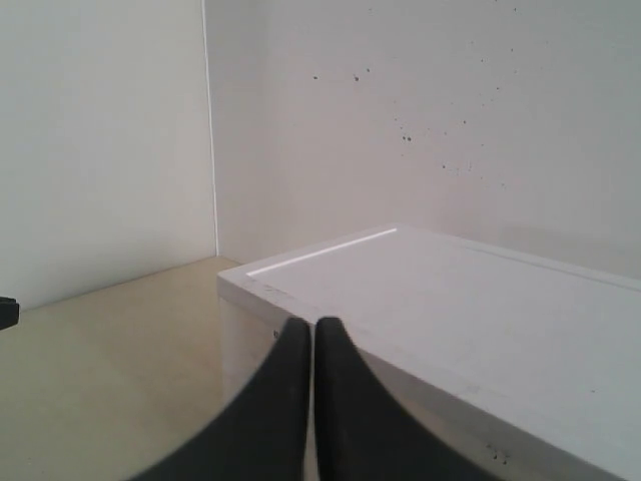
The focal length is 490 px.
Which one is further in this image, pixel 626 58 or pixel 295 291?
pixel 626 58

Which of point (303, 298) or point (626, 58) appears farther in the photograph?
point (626, 58)

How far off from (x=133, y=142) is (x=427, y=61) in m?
0.616

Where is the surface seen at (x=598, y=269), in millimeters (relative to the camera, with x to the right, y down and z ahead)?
(332, 59, 593)

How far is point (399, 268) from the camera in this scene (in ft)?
1.439

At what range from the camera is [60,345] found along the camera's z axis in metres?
0.762

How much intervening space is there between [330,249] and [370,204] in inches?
14.25

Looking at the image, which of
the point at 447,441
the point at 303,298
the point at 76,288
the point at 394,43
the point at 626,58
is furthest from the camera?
the point at 76,288

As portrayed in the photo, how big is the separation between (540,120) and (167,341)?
619 mm

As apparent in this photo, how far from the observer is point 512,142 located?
0.637 metres

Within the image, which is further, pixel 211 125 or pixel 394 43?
pixel 211 125

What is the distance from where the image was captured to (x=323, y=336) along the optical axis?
10.4cm

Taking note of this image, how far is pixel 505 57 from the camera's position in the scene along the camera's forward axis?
623 mm

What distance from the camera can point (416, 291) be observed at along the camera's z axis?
15.30 inches

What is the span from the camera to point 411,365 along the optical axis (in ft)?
0.904

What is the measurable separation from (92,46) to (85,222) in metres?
0.329

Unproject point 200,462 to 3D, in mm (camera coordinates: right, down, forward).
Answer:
(-15, 30, 61)

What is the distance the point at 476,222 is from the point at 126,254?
718mm

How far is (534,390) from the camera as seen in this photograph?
260mm

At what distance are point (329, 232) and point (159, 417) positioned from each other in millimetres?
440

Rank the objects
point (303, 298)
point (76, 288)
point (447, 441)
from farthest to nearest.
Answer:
point (76, 288)
point (303, 298)
point (447, 441)

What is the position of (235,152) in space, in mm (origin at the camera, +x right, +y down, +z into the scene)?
(-184, -148, 1091)

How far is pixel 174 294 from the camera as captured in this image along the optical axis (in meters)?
0.963
